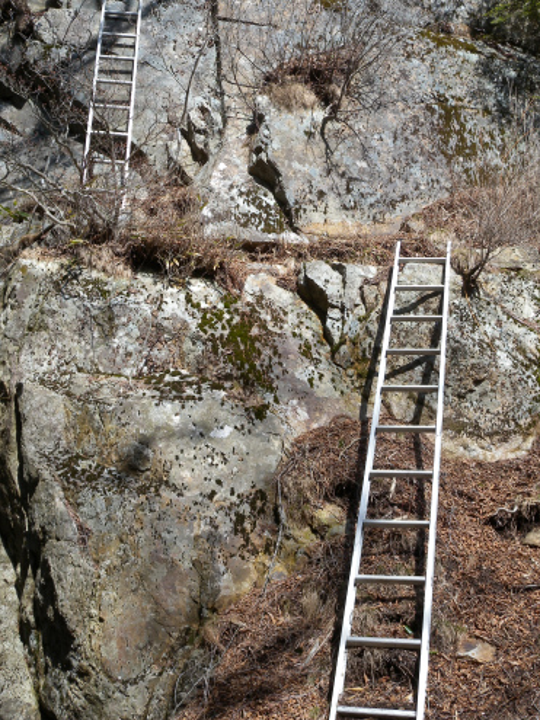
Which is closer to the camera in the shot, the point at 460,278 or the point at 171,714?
the point at 171,714

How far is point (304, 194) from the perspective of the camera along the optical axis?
716 cm

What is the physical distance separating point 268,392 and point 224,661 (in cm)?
200

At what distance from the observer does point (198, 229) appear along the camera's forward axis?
629 cm

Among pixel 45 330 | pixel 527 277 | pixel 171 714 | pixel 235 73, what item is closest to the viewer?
pixel 171 714

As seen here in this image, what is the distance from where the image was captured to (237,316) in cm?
598

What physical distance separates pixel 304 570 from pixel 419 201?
13.9 feet

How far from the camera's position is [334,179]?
7359mm

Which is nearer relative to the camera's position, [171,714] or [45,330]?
[171,714]

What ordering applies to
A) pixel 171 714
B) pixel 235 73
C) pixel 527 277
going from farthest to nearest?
1. pixel 235 73
2. pixel 527 277
3. pixel 171 714

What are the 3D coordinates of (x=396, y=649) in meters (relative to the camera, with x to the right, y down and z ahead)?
(0.75, 1.71, 4.33)

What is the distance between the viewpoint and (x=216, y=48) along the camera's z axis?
8.25m

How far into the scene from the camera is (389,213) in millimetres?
7371

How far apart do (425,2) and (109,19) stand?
4.00 meters

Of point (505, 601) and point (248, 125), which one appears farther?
point (248, 125)

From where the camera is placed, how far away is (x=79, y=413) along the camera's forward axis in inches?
203

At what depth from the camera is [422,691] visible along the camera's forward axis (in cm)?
393

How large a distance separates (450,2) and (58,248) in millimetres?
6328

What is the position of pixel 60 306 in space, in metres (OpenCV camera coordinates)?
(-1.64, -0.43, 5.68)

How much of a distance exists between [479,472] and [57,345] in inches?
133

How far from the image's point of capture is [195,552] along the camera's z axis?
4.82 metres

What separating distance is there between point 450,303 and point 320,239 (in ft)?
4.81

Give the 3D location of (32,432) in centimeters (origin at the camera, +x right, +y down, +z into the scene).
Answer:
(-162, 49, 500)
